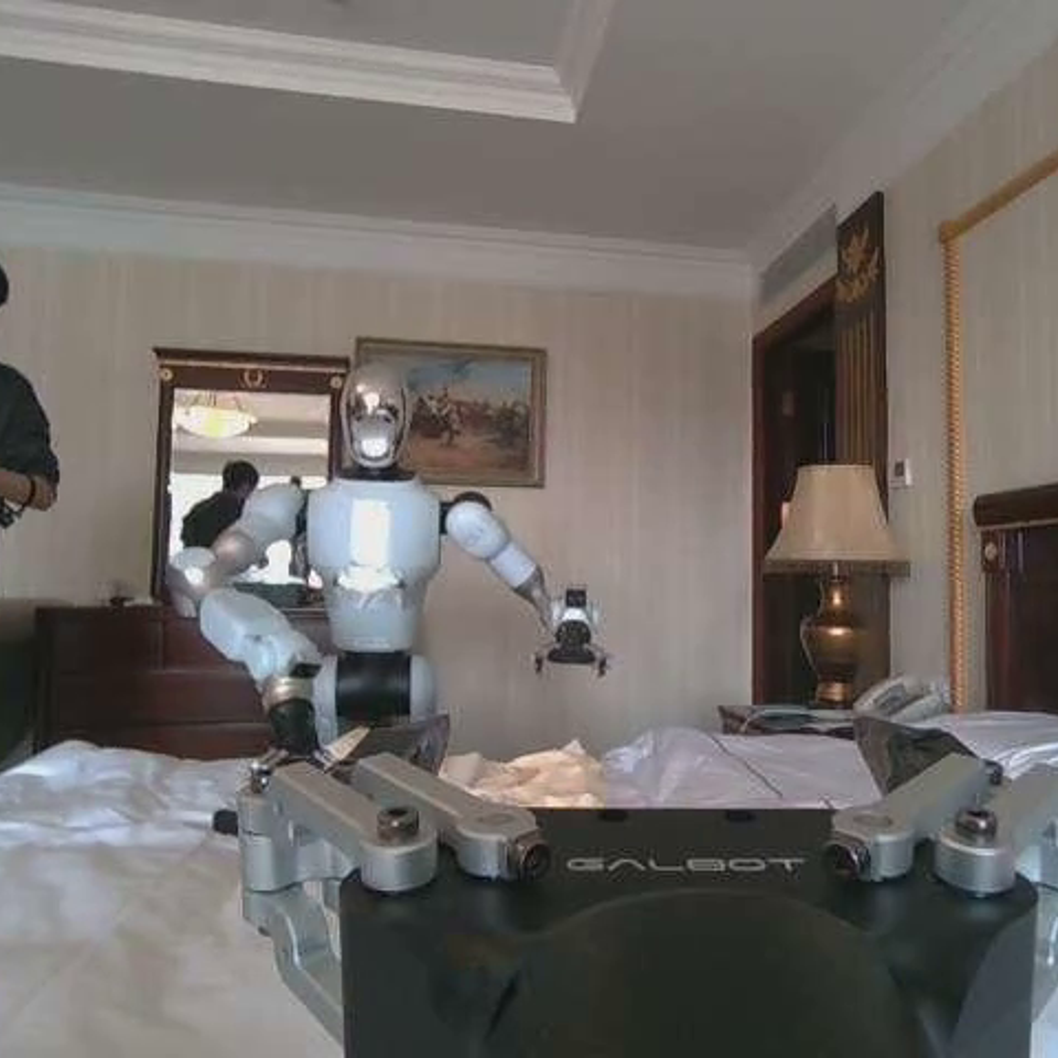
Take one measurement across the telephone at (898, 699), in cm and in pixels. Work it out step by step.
True size ≈ 22.9 cm
Opposite edges: (858, 699), (948, 699)
Size in pixels = 948 - 858 = 90 px
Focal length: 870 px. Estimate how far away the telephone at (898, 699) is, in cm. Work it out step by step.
Depth = focal length × true size / size in pixels = 870 × 22.9 / 90 = 221.4 cm
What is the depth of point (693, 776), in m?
1.378
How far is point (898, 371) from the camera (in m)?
2.733
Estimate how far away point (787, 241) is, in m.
3.585
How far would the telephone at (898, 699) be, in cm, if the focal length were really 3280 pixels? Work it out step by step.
Depth = focal length × true size / size in pixels = 3280 × 22.9 / 90 = 834.6 cm
